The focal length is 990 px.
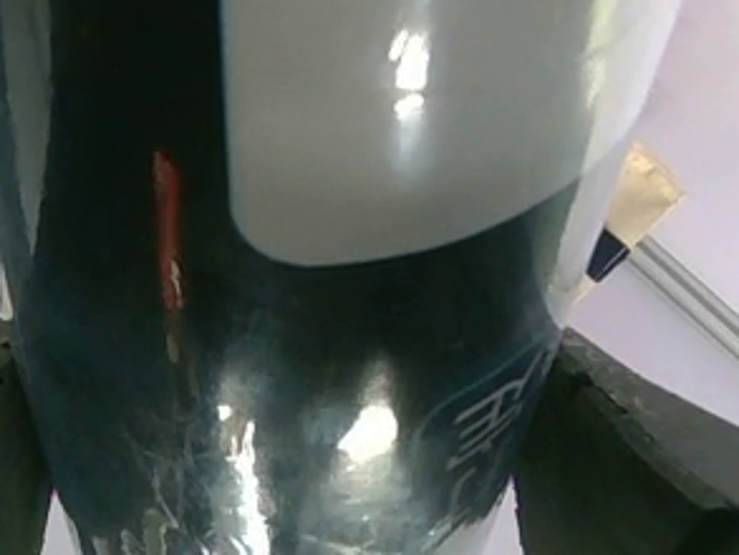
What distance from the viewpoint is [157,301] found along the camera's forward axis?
8.2 centimetres

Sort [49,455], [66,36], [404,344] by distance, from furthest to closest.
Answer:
[49,455] → [404,344] → [66,36]

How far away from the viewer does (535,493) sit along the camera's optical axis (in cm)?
12.4

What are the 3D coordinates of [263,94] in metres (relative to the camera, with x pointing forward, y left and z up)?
(0.066, 0.007, 0.013)

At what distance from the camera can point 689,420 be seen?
0.319ft

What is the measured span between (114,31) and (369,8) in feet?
0.056

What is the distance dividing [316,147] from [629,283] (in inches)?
41.00

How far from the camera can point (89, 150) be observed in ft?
0.236

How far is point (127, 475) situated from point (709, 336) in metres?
1.046

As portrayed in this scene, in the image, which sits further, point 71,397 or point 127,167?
point 71,397

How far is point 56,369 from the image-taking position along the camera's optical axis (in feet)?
0.315

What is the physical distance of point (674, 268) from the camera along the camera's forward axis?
3.478 feet

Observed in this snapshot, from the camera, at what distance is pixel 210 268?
0.256 feet

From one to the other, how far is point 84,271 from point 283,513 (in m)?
0.034

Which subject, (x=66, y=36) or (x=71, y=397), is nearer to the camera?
(x=66, y=36)

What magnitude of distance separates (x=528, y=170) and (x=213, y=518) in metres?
0.049

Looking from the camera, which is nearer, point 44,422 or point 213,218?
point 213,218

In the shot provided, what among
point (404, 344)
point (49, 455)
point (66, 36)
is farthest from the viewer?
point (49, 455)

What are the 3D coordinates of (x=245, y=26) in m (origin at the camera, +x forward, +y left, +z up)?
(0.063, 0.008, 0.016)

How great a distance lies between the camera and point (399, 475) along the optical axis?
102 mm

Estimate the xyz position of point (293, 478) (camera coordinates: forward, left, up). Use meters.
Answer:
(0.097, 0.007, -0.019)

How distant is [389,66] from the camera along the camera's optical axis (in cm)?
6.6

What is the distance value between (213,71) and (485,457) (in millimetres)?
60
